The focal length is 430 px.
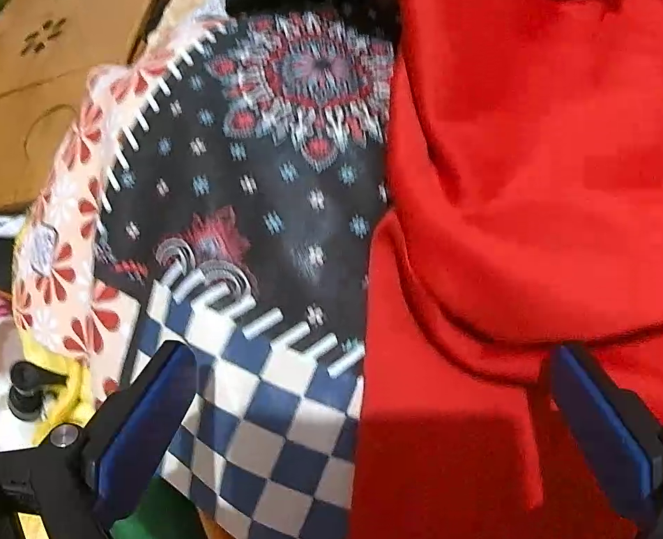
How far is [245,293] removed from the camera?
0.144 metres

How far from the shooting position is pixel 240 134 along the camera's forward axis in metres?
0.168

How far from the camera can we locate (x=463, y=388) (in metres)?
0.125

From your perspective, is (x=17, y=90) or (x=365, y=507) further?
(x=17, y=90)

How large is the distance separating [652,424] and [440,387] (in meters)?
0.069

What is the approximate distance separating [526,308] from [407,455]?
0.057m

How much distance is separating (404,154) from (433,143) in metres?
0.014

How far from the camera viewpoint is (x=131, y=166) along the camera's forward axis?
0.169m

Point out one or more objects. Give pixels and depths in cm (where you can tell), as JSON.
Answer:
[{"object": "cardboard sheet", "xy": [44, 75], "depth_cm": 37.7}, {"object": "big red garment", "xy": [616, 166], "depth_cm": 14.0}, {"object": "pump bottle", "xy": [17, 403]}, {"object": "patterned bedspread", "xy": [261, 166], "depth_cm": 16.3}]

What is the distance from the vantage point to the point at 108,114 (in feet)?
0.618

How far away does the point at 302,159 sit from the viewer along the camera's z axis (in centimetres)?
16.5

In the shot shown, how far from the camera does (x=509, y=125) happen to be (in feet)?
0.510

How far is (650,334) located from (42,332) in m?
0.288

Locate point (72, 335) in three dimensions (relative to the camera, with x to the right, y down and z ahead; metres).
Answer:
(-0.142, 0.039, 0.202)

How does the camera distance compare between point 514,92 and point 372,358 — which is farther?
point 514,92

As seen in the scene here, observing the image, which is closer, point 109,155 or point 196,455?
point 196,455

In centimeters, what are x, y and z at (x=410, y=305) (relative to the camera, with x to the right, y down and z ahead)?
(2.6, 1.2, 14.0)

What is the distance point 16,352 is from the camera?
29.8cm
